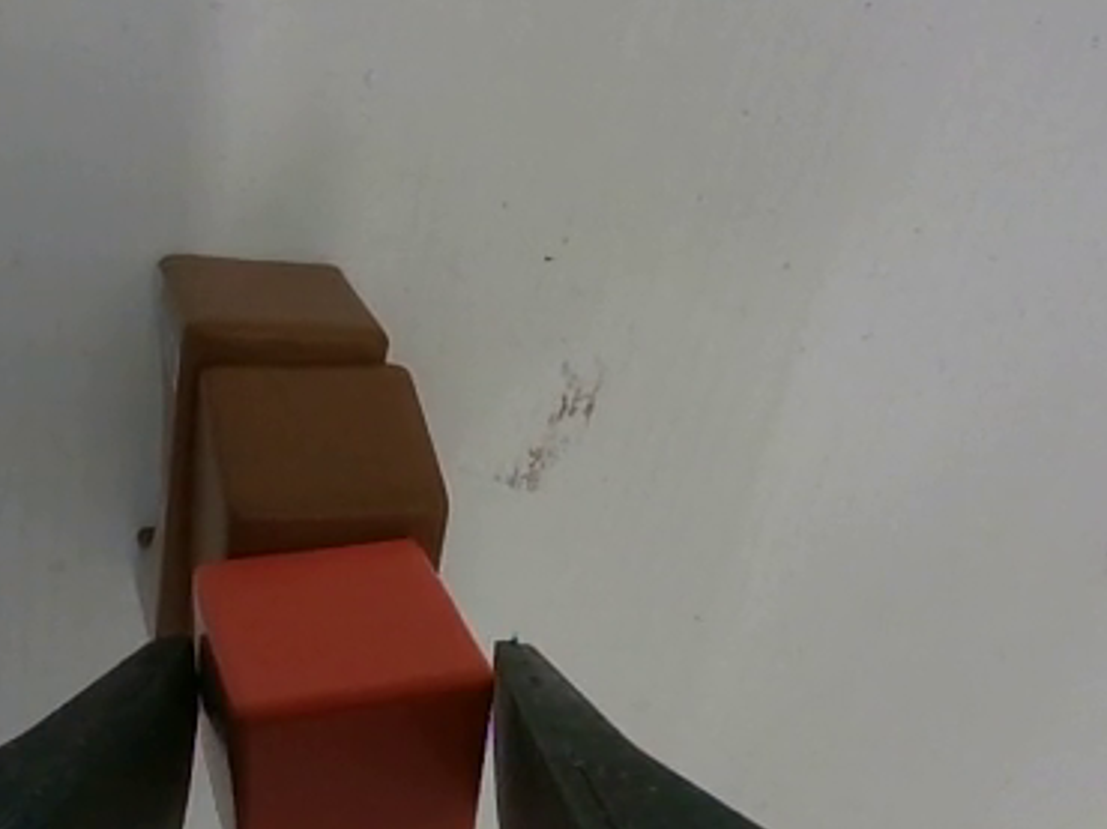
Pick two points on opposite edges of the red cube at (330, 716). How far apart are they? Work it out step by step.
Real size ≈ 3.0 cm
Edges: (219, 729), (489, 698)
Apparent size = √((489 - 219)² + (729 - 698)²) = 272 px
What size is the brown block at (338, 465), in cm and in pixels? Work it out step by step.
Real size ≈ 3.1 cm
Edges: (199, 464), (439, 467)
Apparent size = √((439 - 199)² + (467 - 464)²) = 240 px
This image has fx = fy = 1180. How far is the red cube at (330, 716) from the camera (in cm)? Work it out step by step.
Distance from the camera = focal length · real size / apparent size = 1180 · 3.0 / 272 = 13.0 cm
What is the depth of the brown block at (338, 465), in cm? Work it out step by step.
Distance from the camera = focal length · real size / apparent size = 1180 · 3.1 / 240 = 15.2 cm
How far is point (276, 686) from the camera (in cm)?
12.4
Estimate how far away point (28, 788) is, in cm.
9.3
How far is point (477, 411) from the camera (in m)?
0.212
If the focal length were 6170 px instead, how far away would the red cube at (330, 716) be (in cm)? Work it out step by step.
Distance from the camera = focal length · real size / apparent size = 6170 · 3.0 / 272 = 68.1 cm
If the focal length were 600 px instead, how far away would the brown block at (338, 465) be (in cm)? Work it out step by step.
Distance from the camera = focal length · real size / apparent size = 600 · 3.1 / 240 = 7.8 cm
